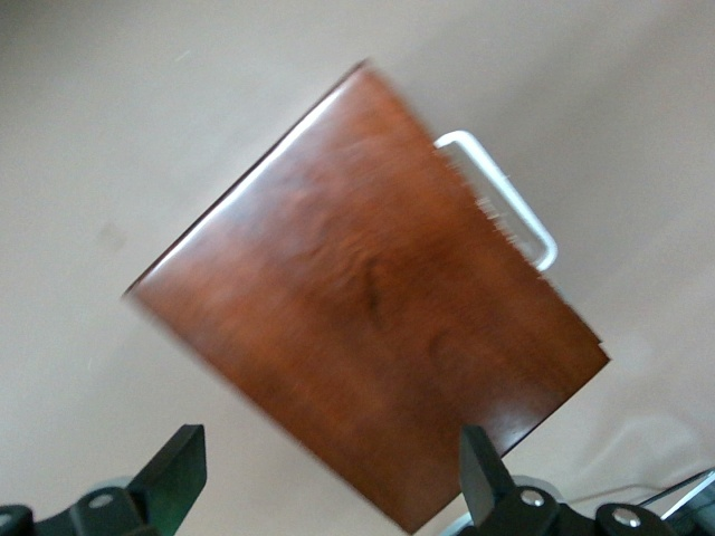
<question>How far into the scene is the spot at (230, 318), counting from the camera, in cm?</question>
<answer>34.8</answer>
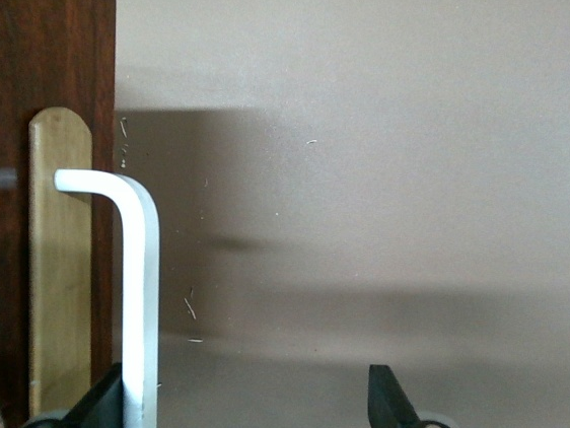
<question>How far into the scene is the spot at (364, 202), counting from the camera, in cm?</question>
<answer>26.6</answer>
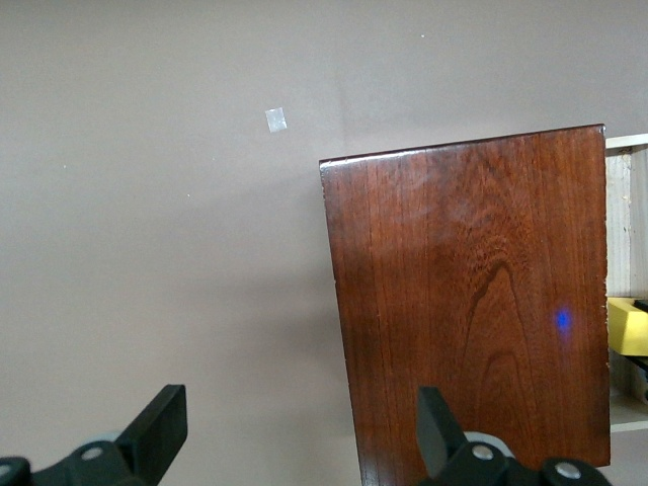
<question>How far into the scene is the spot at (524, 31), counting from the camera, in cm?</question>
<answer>52.5</answer>
